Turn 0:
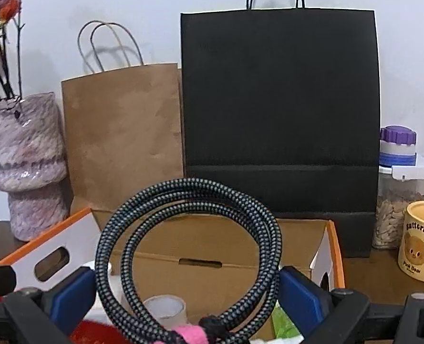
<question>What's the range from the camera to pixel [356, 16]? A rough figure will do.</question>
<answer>39cm</answer>
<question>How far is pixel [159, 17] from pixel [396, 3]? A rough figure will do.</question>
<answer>39cm</answer>
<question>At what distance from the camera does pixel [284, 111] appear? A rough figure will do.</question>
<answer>43cm</answer>
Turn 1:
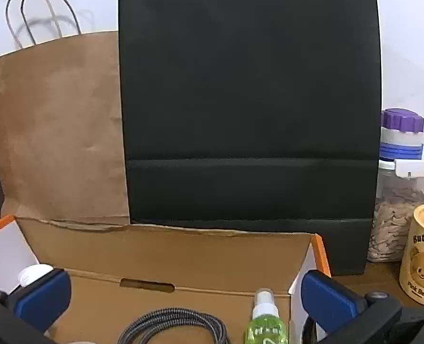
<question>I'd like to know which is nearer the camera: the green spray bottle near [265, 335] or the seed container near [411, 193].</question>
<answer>The green spray bottle</answer>
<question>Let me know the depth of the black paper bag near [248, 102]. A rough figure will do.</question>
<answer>33cm</answer>
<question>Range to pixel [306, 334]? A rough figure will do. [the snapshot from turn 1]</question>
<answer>23cm</answer>
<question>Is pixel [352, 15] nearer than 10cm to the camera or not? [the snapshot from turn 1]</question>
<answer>No</answer>
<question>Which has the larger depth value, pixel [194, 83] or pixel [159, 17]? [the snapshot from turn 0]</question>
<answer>Pixel [159, 17]</answer>
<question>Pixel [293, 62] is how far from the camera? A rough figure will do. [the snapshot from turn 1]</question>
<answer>31cm</answer>
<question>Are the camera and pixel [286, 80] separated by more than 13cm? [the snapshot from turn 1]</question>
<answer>Yes</answer>
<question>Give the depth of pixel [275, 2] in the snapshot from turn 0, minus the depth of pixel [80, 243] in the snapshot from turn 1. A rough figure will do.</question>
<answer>15cm</answer>
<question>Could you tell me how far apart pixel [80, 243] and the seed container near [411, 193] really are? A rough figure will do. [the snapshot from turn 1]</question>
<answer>36cm</answer>
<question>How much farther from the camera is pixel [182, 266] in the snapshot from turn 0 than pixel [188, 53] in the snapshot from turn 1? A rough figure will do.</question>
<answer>14cm</answer>
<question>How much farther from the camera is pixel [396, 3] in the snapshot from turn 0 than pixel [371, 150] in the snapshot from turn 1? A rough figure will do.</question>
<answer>15cm</answer>
